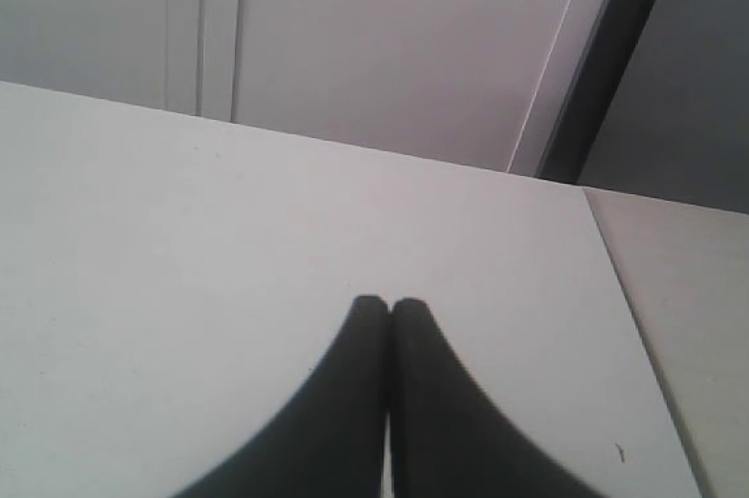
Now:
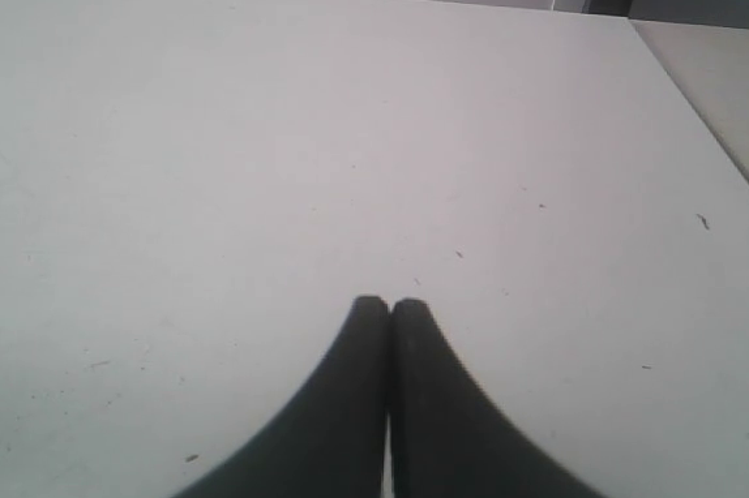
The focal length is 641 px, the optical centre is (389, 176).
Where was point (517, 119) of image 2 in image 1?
[467, 311]
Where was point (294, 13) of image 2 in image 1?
[274, 166]
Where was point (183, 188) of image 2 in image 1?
[148, 391]
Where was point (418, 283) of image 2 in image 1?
out of view
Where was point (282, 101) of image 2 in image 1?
[252, 280]
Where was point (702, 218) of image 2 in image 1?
[621, 444]
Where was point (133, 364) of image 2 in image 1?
out of view
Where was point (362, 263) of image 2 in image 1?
hidden
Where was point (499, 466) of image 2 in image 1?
on the gripper
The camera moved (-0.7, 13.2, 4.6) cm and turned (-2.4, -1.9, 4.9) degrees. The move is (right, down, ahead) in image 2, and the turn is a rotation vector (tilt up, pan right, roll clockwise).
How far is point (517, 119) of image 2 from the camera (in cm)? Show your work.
Same point in image 1: (467, 311)
Lens distortion: small
With the camera's turn undone = (467, 311) rotated by (2.4, 1.9, -4.9) degrees = (498, 276)
Parallax in y = 276 - 119 = 157 px
Pixels from centre = 276 - 176 = 100 px
Depth = (focal length * move down - pixels from centre * move ahead) / parallax = (641 * 13.2 - 100 * 4.6) / 157 = (8461.2 - 460) / 157 = 8001.2 / 157 = 51.0 cm
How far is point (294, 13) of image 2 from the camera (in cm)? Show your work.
Same point in image 1: (274, 166)
Lens distortion: small
With the camera's turn undone = (274, 166) rotated by (2.4, 1.9, -4.9) degrees = (294, 148)
Parallax in y = 148 - 13 = 135 px
Pixels from centre = 148 - 176 = -28 px
Depth = (focal length * move down - pixels from centre * move ahead) / parallax = (641 * 13.2 - (-28) * 4.6) / 135 = (8461.2 - (-128.8)) / 135 = 8590 / 135 = 63.6 cm
